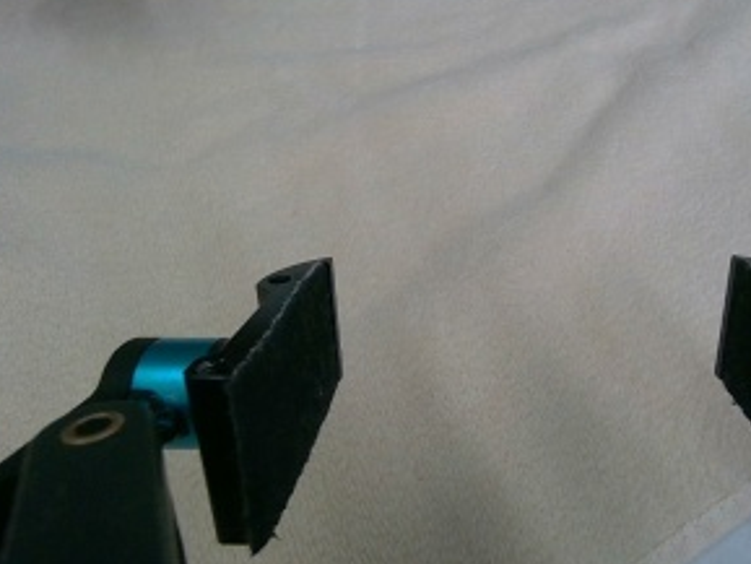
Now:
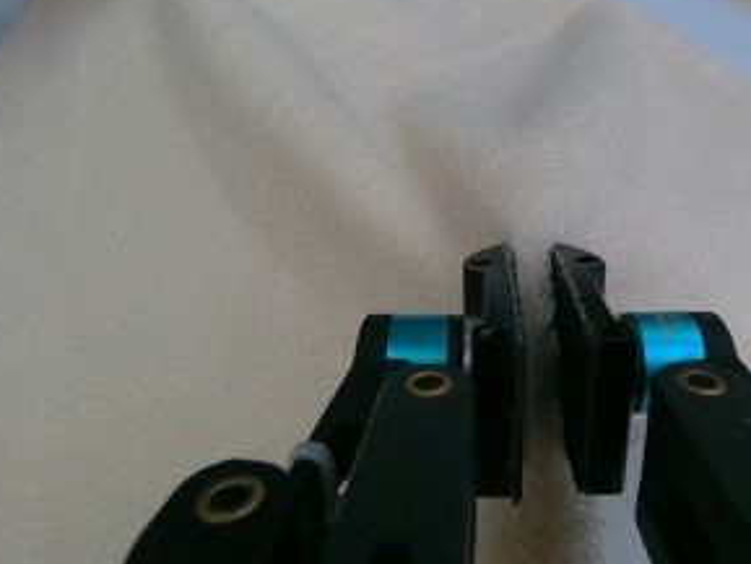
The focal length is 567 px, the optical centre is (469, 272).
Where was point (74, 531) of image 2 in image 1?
[440, 290]
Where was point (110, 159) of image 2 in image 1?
[390, 21]
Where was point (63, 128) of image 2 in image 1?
out of view
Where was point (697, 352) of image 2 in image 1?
on the gripper
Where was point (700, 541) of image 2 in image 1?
on the gripper
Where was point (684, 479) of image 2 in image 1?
on the gripper
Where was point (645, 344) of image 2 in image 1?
on the gripper
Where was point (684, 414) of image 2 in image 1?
on the gripper
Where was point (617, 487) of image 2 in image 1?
on the gripper
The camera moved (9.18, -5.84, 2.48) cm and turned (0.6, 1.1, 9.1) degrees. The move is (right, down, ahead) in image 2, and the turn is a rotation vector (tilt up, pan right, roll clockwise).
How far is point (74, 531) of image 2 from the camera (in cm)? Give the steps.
Match in image 1: (440, 290)
Lens distortion: small
Without the rotation = (440, 290) rotated by (-0.6, -1.1, -9.1) degrees = (433, 301)
Shift in x = 433 - 74 = 359 px
Pixels from centre = 433 - 469 = -36 px
Depth = (focal length · move right - pixels from centre · move ahead) / shift = (567 · 9.18 - (-36) · 2.48) / 359 = (5205.06 - (-89.28)) / 359 = 5294.34 / 359 = 14.7 cm
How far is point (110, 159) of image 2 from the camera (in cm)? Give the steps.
Match in image 1: (390, 21)
Lens distortion: small
Without the rotation = (390, 21) rotated by (-0.6, -1.1, -9.1) degrees = (341, 44)
Shift in x = 341 - 110 = 231 px
Pixels from centre = 341 - 469 = -128 px
Depth = (focal length · move right - pixels from centre · move ahead) / shift = (567 · 9.18 - (-128) · 2.48) / 231 = (5205.06 - (-317.44)) / 231 = 5522.5 / 231 = 23.9 cm
